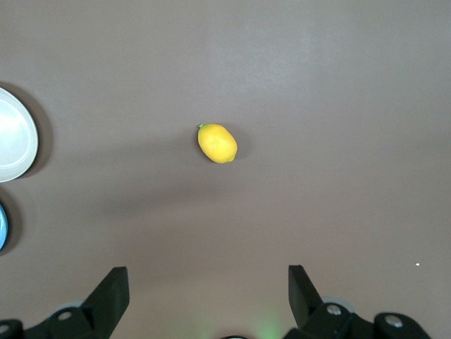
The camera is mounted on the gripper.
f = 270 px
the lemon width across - 0.073 meters.
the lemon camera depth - 0.527 meters.
